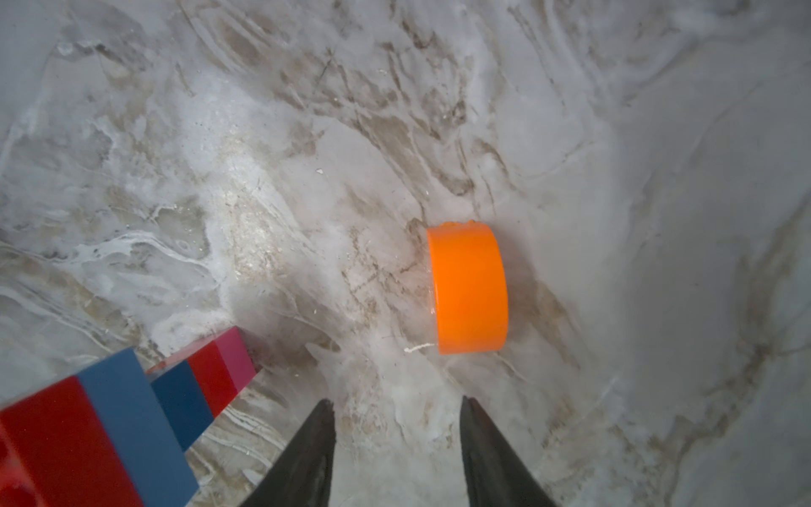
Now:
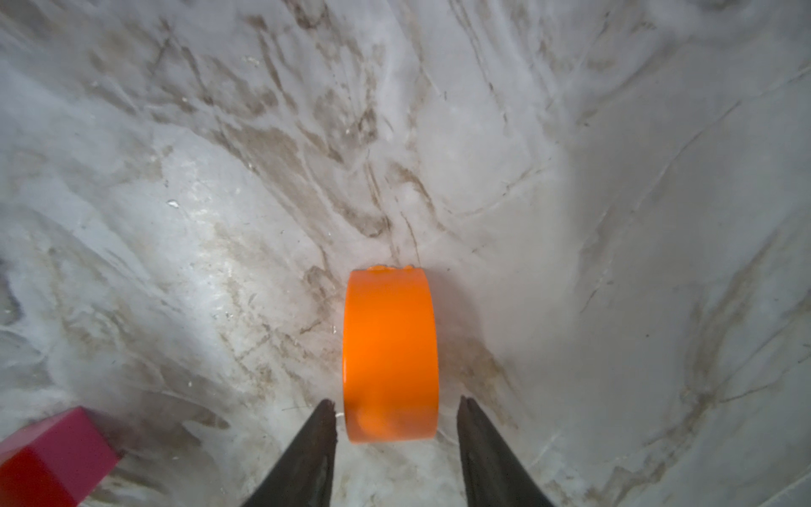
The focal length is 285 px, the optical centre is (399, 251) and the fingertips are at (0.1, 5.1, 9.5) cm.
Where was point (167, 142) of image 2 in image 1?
[321, 128]
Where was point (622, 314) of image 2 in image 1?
[672, 264]
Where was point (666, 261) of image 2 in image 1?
[708, 217]
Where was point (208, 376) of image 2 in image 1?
[329, 306]
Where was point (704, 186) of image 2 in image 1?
[737, 152]
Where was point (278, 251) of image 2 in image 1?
[389, 206]
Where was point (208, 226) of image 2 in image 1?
[341, 187]
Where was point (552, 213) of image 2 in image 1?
[603, 176]
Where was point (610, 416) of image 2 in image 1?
[667, 362]
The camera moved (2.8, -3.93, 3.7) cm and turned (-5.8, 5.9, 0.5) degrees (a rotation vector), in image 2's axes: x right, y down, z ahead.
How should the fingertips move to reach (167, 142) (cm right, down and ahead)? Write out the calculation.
Same point in image 1: (321, 128)
Lens distortion: small
Without the rotation = (321, 128) rotated by (5.8, -5.9, -0.5) degrees = (282, 88)
Disparity in x = 282 - 167 = 115 px
Pixels from centre = 282 - 399 = -117 px
Depth = (focal length × move right - pixels from centre × move ahead) / disparity = (285 × 2.8 - (-117) × 3.7) / 115 = (798 - (-432.9)) / 115 = 1230.9 / 115 = 10.7 cm
Right of the camera ≈ -8.7 cm
Down from the camera ≈ -3.8 cm
From the fingertips = (right, down, depth) - fingertips = (-8.7, -3.8, 10.7) - (0.1, 5.1, 9.5) = (-8.8, -8.9, 1.2) cm
Between the fingers? no
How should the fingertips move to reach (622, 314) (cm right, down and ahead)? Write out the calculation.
Same point in image 1: (672, 264)
Lens distortion: small
Without the rotation = (672, 264) rotated by (5.8, -5.9, -0.5) degrees = (621, 233)
Disparity in y = 233 - 314 = -81 px
Pixels from centre = 233 - 251 = -18 px
Depth = (focal length × move down - pixels from centre × move ahead) / disparity = (285 × (-3.93) - (-18) × 3.7) / (-81) = (-1120.05 - (-66.6)) / (-81) = -1053.45 / (-81) = 13.0 cm
Right of the camera ≈ 10.2 cm
Down from the camera ≈ 2.7 cm
From the fingertips = (right, down, depth) - fingertips = (10.2, 2.7, 13.0) - (0.1, 5.1, 9.5) = (10.1, -2.4, 3.5) cm
Between the fingers? no
